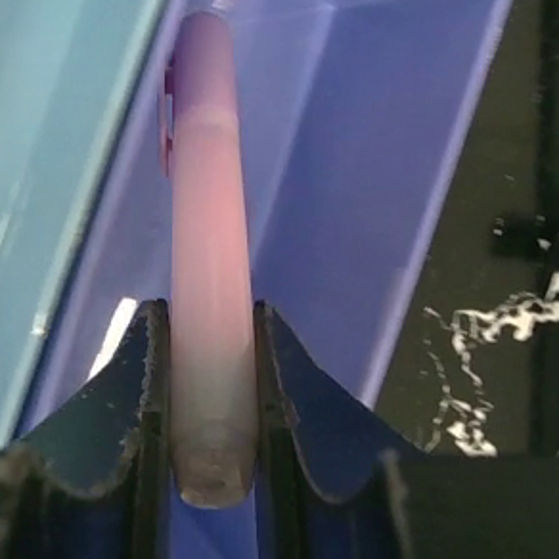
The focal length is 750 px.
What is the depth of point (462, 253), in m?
0.261
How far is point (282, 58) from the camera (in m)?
0.222
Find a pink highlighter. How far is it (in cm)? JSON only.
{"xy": [211, 416], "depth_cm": 11.0}
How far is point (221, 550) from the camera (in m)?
0.192
